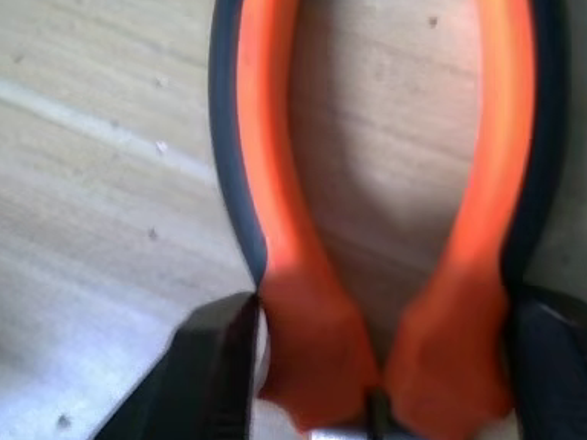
Question: Depth ordering question: the orange-and-black pliers at pixel (312, 330) in front of pixel (162, 312) relative to the camera?
A) No
B) Yes
Answer: B) Yes

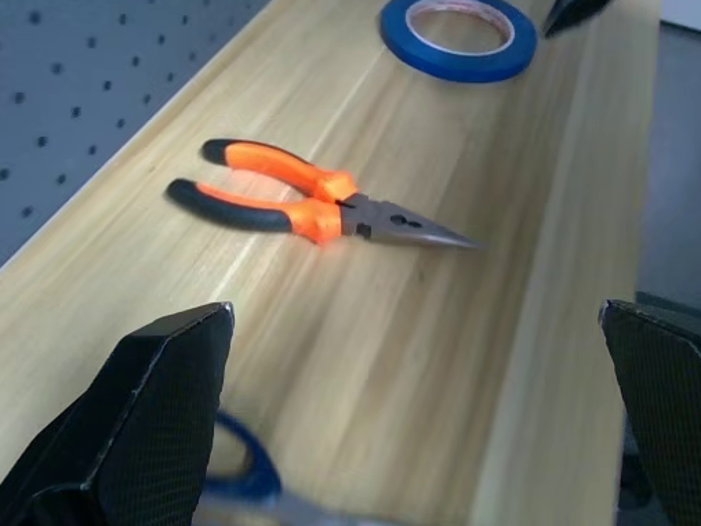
Question: Depth ordering question: pixel (294, 147) in front of pixel (31, 319) relative to the camera?
A) No
B) Yes
Answer: A) No

